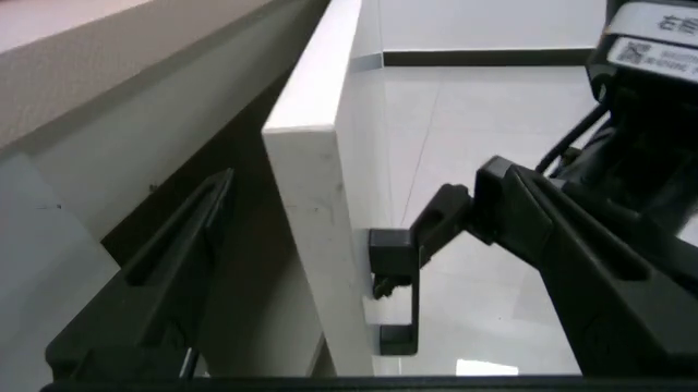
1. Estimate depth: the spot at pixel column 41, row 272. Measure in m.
0.13m, roughly.
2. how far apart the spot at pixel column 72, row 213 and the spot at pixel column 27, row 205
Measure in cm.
Estimated: 2cm.
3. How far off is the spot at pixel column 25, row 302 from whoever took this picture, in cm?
Close to 13cm.
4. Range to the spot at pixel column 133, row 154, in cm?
That's 16cm.
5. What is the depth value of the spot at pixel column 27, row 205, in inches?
Depth: 5in.
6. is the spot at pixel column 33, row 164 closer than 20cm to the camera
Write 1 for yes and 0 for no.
1
